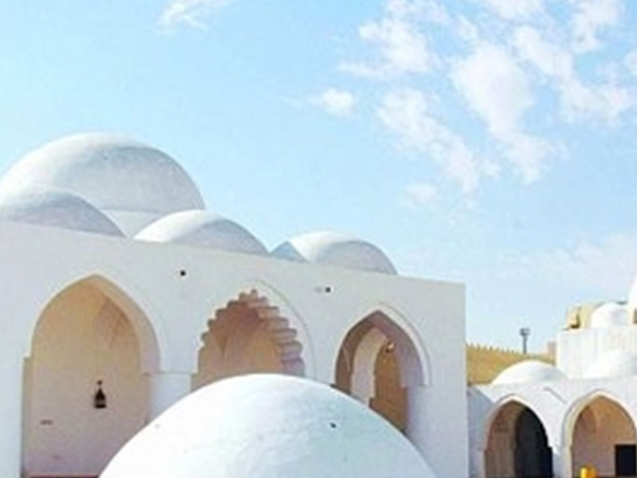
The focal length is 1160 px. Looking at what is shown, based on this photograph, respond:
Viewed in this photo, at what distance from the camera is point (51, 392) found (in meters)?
17.9

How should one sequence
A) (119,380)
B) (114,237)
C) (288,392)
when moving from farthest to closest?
(119,380) → (114,237) → (288,392)

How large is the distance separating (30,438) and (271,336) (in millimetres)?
3931

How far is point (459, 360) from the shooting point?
19.7m

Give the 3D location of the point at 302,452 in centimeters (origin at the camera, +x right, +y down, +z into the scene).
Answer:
(-13, 188, 1017)

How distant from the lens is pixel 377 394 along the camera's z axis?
26.8 m

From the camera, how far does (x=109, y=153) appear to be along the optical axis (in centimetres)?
2042

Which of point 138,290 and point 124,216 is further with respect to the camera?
point 124,216

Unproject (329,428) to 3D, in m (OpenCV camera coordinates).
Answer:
(0.10, 1.72, 10.50)

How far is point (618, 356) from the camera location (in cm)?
3066

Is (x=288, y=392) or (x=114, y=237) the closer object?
(x=288, y=392)

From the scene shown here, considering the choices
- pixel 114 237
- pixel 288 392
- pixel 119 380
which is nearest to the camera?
pixel 288 392

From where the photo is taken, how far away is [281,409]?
10.7 meters

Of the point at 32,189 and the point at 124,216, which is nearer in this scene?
the point at 32,189

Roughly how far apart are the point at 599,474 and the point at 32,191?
2098cm

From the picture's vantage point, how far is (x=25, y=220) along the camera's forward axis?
632 inches

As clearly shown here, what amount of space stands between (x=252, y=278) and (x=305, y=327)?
120 centimetres

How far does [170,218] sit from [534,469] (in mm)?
19960

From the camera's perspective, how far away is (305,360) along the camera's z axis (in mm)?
17559

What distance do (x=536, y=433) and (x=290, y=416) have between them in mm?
25302

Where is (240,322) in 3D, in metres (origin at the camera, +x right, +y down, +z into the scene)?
(-1.35, 1.45, 20.29)

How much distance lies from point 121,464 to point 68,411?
7.16m

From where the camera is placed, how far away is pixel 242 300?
1779 centimetres
